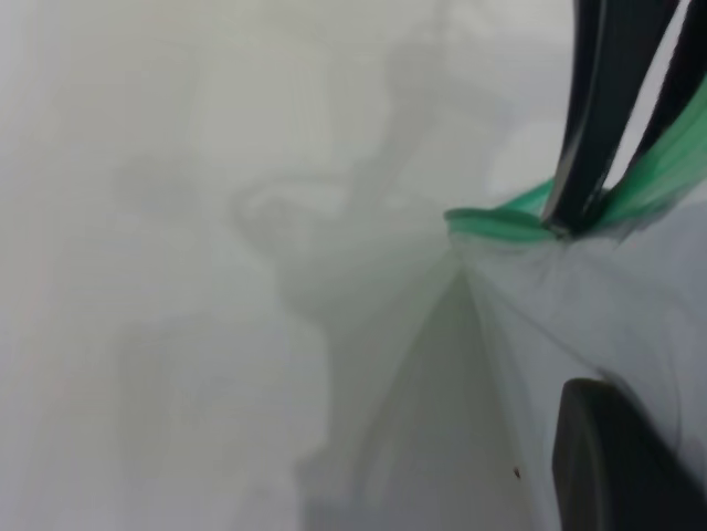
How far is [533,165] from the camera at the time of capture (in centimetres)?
40.1

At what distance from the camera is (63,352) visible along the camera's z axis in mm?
291

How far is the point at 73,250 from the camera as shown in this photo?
1.031ft

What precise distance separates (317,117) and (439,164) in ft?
0.242

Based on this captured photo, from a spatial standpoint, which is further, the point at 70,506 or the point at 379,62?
the point at 379,62

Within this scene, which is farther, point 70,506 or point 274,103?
point 274,103

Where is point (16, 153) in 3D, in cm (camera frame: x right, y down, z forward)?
(-16.7, -5.8, 33.1)

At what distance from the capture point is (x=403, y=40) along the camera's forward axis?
0.428 m

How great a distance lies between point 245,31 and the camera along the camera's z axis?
15.73 inches

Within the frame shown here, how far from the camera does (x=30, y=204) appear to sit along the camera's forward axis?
321mm

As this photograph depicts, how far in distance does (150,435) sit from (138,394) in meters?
0.019

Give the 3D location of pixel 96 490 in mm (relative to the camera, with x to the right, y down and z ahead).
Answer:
(-104, 85, 269)

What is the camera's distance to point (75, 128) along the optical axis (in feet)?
1.130

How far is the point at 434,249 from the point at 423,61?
0.447 ft

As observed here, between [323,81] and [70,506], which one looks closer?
[70,506]

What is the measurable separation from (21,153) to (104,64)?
2.73 inches

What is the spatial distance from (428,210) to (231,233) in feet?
0.351

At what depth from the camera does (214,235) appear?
13.14 inches

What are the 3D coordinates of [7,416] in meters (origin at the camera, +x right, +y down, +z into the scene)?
(-0.142, 0.057, 0.274)

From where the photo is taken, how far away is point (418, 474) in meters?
0.301

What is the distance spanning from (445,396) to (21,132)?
244 mm
